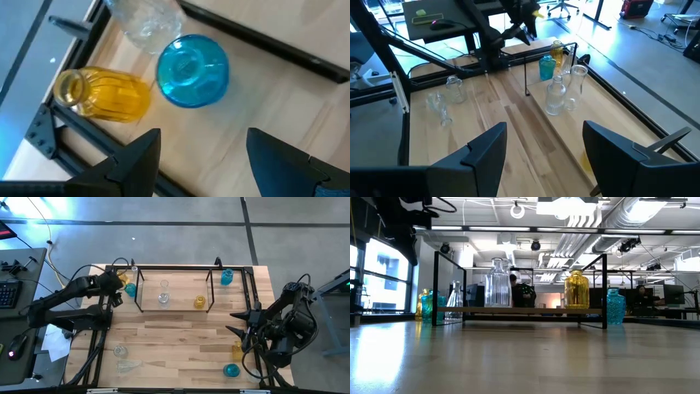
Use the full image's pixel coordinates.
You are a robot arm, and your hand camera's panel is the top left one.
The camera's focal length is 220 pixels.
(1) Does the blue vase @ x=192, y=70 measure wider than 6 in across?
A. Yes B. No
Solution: B. No
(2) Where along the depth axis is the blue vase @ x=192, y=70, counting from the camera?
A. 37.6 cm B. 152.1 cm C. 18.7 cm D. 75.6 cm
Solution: C. 18.7 cm
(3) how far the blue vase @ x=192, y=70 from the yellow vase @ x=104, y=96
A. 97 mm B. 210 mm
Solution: A. 97 mm
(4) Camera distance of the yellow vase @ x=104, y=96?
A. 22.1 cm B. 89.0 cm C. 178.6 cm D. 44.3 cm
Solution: A. 22.1 cm
